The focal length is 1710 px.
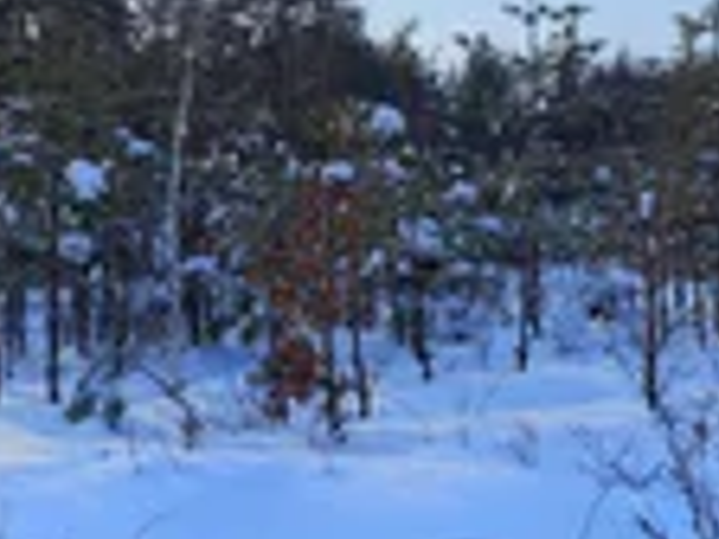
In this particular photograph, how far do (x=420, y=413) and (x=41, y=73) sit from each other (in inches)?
144

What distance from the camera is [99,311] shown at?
15.4 m

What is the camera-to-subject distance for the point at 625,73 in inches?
963

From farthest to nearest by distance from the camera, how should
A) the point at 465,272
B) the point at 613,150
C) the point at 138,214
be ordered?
the point at 613,150
the point at 465,272
the point at 138,214

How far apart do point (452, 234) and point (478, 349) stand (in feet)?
3.51

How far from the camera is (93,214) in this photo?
45.0 ft

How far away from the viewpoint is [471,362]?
588 inches

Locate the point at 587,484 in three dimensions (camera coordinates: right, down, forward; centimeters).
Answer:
(120, 113, 896)

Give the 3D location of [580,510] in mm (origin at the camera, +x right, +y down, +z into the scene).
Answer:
(1107, 1191, 8475)

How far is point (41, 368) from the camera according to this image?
1593 centimetres

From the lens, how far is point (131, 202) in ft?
46.3

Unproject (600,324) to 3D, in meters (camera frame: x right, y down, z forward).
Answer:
(2.41, 0.54, 16.99)

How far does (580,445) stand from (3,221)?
18.3 ft

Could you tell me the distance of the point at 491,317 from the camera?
17749mm

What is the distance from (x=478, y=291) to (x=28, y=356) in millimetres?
4134

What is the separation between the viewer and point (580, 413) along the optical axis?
1138 centimetres

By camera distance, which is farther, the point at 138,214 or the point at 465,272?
the point at 465,272

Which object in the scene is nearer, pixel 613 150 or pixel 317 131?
pixel 317 131

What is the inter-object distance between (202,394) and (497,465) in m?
3.68

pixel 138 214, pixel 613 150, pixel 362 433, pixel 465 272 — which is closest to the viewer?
pixel 362 433

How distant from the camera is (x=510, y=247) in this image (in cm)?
1640

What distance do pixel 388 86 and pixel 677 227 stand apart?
70.8 feet

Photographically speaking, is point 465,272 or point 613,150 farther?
point 613,150
